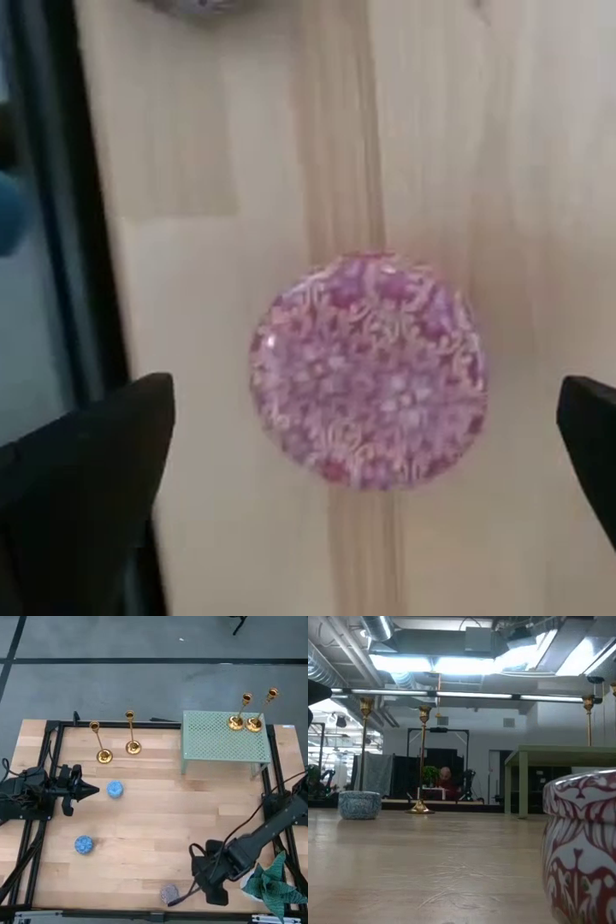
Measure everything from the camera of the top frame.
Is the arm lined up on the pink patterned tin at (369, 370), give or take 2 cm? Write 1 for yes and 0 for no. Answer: 1
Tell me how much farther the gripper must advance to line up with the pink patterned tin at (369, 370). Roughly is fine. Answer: ~3 cm
